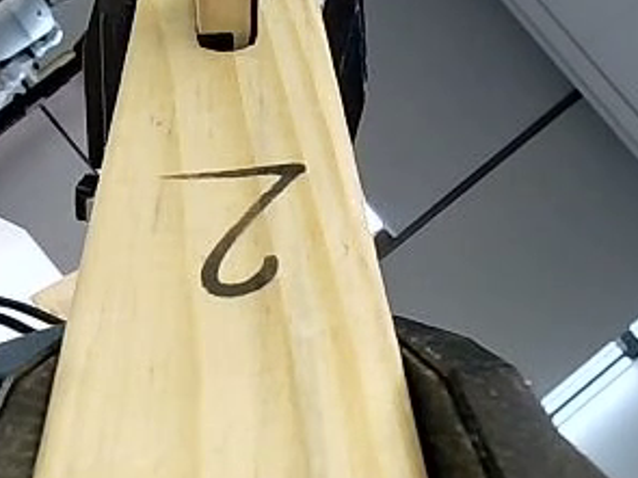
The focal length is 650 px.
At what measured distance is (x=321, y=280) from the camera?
87 millimetres

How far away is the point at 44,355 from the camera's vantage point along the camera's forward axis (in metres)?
0.078

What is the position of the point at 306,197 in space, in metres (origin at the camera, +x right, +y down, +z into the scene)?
(-0.002, -0.006, 0.100)

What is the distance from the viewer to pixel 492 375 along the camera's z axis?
7.5cm

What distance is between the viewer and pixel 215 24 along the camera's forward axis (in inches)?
4.86

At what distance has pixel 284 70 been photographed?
0.122m

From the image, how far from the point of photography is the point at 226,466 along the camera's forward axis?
6.8 centimetres

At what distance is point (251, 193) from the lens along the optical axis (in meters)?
0.100

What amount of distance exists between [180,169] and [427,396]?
0.053 meters

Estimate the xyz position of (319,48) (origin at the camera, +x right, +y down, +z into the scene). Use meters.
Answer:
(0.000, -0.036, 0.128)

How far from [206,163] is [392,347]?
4.4 cm

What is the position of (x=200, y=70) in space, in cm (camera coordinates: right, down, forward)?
(-2.2, -3.1, 12.1)

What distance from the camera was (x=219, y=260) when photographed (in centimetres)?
8.9

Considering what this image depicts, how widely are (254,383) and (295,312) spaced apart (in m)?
0.012

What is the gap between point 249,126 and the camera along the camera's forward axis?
111 millimetres
